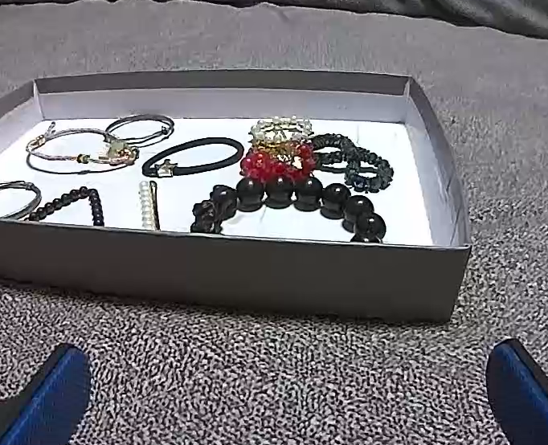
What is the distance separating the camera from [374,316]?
18.4 cm

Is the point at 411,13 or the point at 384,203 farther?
the point at 411,13

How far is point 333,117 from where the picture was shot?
338mm

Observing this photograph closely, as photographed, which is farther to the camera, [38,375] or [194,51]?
[194,51]

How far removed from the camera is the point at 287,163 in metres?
0.262

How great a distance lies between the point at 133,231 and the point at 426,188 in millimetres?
152

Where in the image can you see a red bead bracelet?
(278, 166)

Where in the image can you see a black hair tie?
(194,157)

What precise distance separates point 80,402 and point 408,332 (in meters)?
0.119

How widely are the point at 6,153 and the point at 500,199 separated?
32.8 cm

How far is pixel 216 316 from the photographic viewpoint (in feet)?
0.614

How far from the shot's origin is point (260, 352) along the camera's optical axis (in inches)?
6.76

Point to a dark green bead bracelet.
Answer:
(358, 161)

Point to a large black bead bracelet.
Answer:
(314,201)

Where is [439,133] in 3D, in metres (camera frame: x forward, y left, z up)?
(0.252, -0.088, 0.047)

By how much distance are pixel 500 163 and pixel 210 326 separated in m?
0.211

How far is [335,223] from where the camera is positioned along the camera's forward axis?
237mm

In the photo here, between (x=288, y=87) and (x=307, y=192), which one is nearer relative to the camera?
(x=307, y=192)

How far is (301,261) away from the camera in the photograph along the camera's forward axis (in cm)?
17.4

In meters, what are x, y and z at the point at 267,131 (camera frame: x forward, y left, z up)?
(0.324, 0.004, 0.060)

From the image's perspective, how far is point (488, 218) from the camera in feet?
0.779

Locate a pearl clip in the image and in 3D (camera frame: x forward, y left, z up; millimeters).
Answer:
[149, 205], at (254, 65, 9)

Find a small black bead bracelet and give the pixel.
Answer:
[73, 205]
